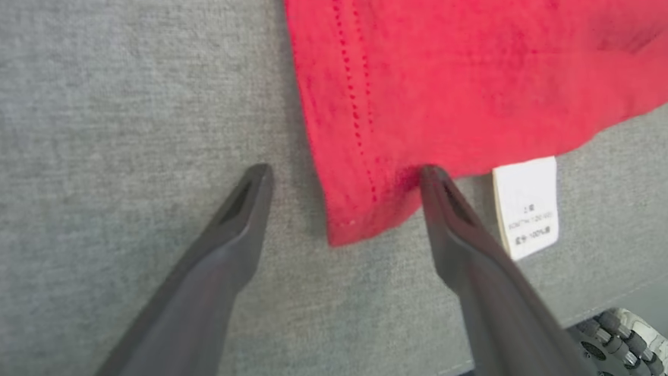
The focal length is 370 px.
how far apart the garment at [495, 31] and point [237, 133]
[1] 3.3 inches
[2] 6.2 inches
1
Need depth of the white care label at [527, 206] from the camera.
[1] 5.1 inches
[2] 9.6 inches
1
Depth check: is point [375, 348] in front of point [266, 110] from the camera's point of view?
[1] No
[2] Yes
1
